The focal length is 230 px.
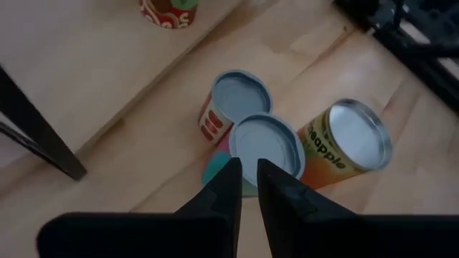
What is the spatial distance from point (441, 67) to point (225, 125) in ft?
1.744

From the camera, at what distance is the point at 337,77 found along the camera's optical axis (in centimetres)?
38.9

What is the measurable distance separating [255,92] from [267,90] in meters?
0.012

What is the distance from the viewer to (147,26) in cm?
23.6

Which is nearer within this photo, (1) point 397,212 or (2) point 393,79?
(1) point 397,212

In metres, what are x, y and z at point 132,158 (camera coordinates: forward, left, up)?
(0.220, 0.094, -0.026)

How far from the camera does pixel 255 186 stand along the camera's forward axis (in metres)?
0.166

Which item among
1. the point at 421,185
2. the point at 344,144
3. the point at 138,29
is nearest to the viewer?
the point at 344,144

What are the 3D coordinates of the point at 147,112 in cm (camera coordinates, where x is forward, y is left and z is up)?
(24.5, 8.8, 1.9)

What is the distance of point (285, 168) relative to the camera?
18.2 centimetres

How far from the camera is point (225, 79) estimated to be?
0.229 m

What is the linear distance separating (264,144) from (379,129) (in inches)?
4.38

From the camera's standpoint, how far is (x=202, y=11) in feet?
0.905

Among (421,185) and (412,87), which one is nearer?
(421,185)

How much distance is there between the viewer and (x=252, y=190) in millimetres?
170

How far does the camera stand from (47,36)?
0.194 m

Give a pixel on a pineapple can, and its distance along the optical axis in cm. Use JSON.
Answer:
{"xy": [355, 136], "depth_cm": 19.7}

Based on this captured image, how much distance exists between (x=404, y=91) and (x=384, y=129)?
0.311 metres

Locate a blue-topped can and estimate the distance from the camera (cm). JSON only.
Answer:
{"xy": [267, 146], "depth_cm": 18.8}
